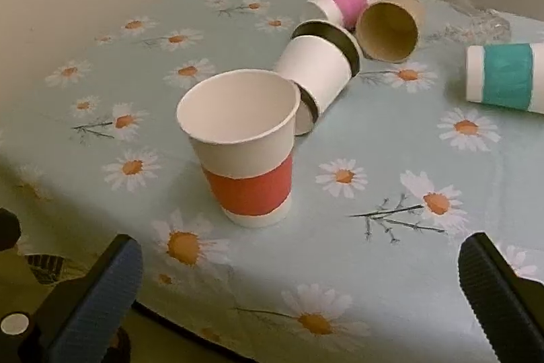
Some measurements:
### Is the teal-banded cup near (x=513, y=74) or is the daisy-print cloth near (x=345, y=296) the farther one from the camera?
teal-banded cup

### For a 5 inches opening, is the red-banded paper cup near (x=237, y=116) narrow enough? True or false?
True.

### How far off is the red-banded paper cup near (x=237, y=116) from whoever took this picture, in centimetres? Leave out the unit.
26.2

